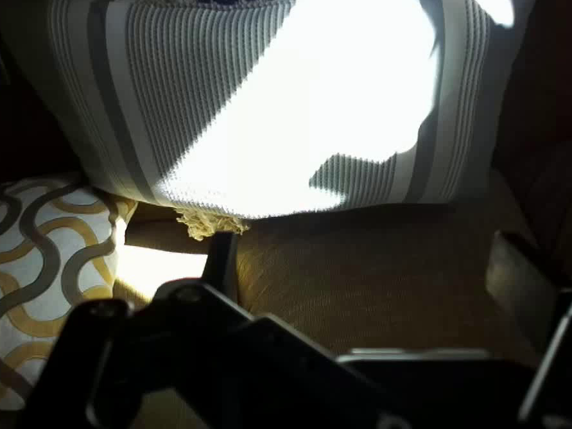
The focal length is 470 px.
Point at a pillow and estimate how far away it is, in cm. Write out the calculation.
Pixel: (309, 103)
Endpoints: (51, 109), (505, 85)
Apparent span = √((505 - 51)² + (109 - 85)²) = 455 px
True span ≈ 57.1 cm
Depth = focal length · true span / apparent span = 470 · 57.1 / 455 = 59.0 cm
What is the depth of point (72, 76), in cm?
56.0
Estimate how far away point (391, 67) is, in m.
0.527
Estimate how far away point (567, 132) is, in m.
0.872
